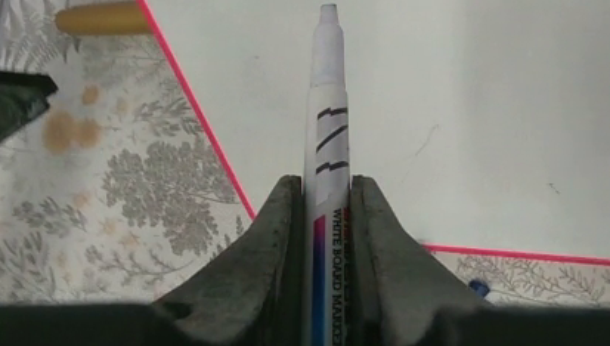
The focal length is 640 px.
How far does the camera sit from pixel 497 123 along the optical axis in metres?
0.365

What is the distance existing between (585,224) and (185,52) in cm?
27.7

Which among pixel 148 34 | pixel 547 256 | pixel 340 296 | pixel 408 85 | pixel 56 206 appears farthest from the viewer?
pixel 56 206

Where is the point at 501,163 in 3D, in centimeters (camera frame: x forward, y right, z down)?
(38.6, 12.0, -0.6)

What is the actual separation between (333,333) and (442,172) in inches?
12.28

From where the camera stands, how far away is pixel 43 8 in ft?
2.262

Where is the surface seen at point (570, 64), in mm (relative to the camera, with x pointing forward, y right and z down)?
(318, 137, -56)

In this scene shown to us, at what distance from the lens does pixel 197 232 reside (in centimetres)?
58.7

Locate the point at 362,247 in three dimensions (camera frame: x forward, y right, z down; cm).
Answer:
(10.7, 1.0, 1.2)

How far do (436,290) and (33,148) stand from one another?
0.677 m

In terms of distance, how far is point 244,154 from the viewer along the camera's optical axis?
0.467 m

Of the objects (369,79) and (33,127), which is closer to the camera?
(369,79)

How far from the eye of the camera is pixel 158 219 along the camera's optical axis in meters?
0.607

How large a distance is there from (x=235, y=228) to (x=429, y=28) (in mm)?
295

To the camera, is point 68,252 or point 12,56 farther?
point 12,56

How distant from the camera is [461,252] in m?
0.466

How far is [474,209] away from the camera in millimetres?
426

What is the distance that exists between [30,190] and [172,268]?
0.659 feet

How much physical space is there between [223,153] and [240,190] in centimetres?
3.7

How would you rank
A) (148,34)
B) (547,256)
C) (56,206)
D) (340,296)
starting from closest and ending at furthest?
(340,296) < (547,256) < (148,34) < (56,206)

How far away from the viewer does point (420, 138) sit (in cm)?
39.5

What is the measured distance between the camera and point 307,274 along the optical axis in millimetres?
120

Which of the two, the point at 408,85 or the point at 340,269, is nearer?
the point at 340,269
